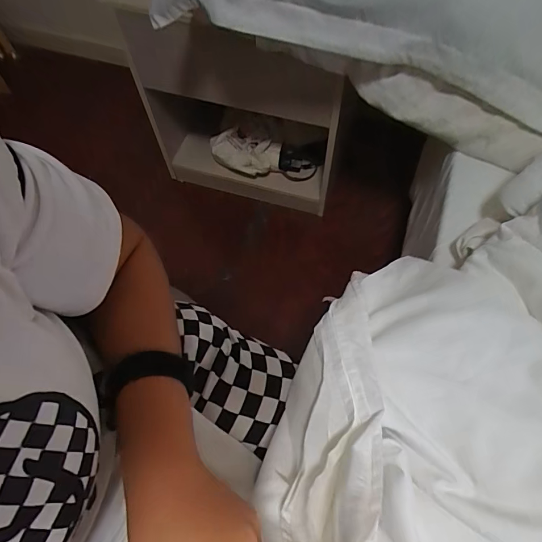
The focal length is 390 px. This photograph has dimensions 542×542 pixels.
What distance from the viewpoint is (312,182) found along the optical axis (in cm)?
114.6

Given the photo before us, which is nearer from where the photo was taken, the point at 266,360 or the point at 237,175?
the point at 266,360

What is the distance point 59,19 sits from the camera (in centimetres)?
78.3

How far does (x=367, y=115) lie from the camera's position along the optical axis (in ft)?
2.917

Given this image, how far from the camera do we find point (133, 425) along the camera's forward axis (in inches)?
10.21

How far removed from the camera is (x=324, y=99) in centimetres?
83.5

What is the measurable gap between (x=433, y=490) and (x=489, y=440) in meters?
0.075

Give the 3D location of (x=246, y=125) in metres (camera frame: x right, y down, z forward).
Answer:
(-0.067, -0.404, 1.070)

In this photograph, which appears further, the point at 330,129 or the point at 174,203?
the point at 174,203

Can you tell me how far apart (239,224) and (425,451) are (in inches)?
37.74

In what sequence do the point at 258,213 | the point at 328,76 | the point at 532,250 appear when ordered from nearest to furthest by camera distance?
the point at 532,250 < the point at 328,76 < the point at 258,213

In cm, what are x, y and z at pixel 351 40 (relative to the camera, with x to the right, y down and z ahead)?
(13.3, -37.9, 63.4)

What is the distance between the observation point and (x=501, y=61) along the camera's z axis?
1.992ft

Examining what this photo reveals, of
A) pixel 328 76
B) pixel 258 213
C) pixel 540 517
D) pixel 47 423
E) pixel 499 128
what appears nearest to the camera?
pixel 47 423

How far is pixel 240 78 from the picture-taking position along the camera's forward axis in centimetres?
76.8

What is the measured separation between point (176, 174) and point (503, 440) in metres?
1.115

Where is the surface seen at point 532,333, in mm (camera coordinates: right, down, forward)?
(276, 66, 407)

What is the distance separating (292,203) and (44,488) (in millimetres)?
1045

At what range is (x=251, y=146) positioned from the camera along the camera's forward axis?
1123 mm

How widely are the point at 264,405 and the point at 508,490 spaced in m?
0.249

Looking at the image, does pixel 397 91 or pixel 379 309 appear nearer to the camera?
pixel 379 309

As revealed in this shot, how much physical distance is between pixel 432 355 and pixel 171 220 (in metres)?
1.081

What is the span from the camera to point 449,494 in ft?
1.241
